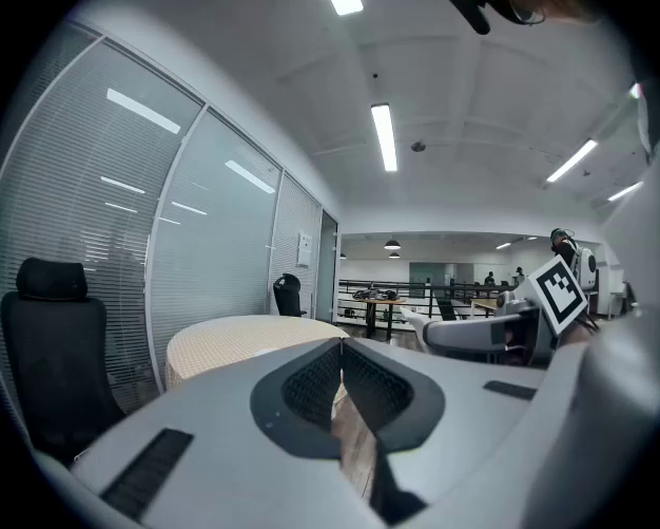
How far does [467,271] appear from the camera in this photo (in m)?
4.67

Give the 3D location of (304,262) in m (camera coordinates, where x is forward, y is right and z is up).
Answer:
(2.262, -0.370, 0.030)

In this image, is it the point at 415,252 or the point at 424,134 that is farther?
the point at 415,252

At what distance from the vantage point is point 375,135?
2.26 meters

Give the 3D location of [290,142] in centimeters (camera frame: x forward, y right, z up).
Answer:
(179.2, -54.1, 163.9)

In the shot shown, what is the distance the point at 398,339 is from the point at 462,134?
153.07 inches

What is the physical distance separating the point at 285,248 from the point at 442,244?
556.2 cm

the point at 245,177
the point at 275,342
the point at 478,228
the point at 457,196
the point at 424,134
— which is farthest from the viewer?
the point at 457,196

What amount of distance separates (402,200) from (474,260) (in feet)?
13.45

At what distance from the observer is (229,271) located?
121.3 cm

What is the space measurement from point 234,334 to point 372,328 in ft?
8.55

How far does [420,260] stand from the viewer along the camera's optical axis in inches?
204.33

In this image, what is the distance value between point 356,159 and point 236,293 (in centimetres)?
311.8

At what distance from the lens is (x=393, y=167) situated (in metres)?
2.15

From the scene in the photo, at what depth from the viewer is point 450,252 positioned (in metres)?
4.87

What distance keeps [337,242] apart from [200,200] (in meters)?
2.80

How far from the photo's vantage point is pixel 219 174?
40.67 inches

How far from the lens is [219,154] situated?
99.0cm

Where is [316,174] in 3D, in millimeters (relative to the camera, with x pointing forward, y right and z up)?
(2484, -231, 1523)

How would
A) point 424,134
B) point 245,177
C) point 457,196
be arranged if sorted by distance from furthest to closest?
point 457,196, point 424,134, point 245,177

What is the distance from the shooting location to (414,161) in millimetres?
2716

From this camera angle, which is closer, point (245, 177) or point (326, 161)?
point (245, 177)

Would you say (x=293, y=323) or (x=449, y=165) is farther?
(x=449, y=165)
